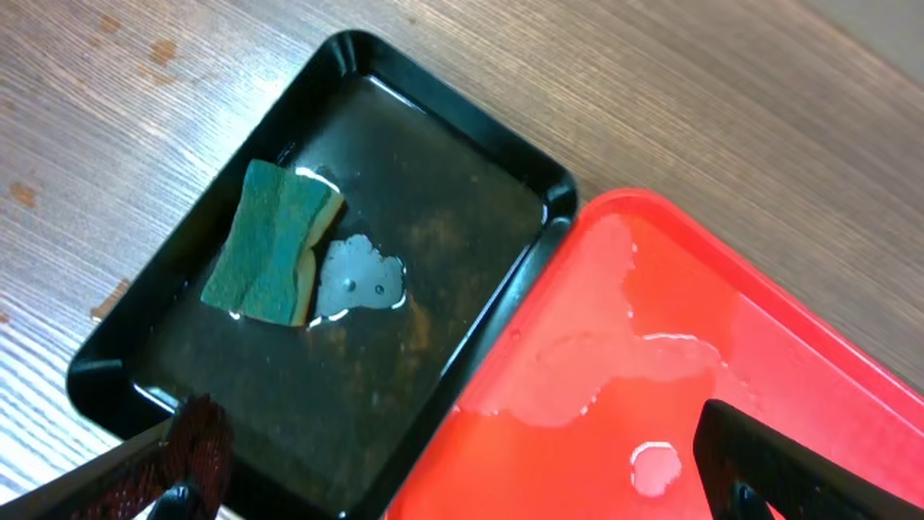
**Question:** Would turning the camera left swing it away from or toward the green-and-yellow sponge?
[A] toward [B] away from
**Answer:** [A]

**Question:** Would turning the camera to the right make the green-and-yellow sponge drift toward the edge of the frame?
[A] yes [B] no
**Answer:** [A]

